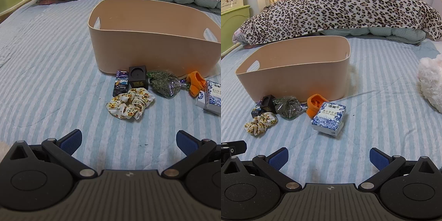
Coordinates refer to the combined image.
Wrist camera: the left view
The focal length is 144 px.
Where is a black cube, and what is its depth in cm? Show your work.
Position in the image: (138, 76)
Opposite edges: (138, 66), (138, 88)
Apparent size = 88 - 66 = 22 px
Real size ~ 4.2 cm
Distance = focal length * real size / apparent size = 144 * 4.2 / 22 = 27.5 cm
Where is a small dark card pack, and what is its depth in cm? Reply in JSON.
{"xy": [120, 85], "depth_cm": 26.2}
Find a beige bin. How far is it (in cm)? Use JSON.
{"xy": [154, 52], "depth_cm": 24.4}
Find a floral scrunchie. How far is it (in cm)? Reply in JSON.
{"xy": [130, 103], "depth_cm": 25.0}
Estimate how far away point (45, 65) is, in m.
0.323
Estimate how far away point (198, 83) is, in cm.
25.9
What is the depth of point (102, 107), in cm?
25.8
